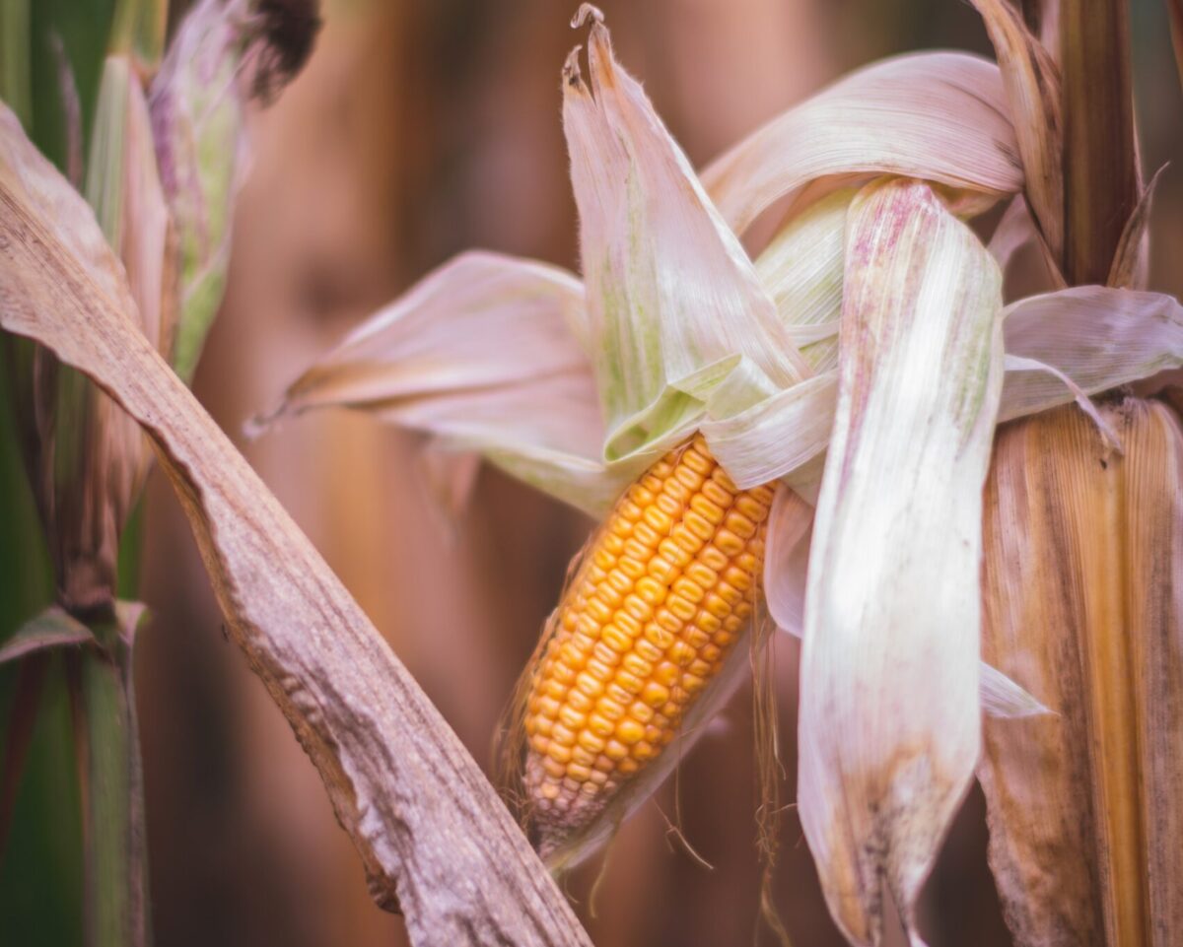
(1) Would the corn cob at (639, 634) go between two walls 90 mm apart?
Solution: Yes.
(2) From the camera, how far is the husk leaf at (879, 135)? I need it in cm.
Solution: 38.4 cm from the camera.
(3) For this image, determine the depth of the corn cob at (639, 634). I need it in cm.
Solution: The depth is 37.0 cm.
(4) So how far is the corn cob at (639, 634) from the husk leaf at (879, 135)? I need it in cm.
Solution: Approximately 16.9 cm.
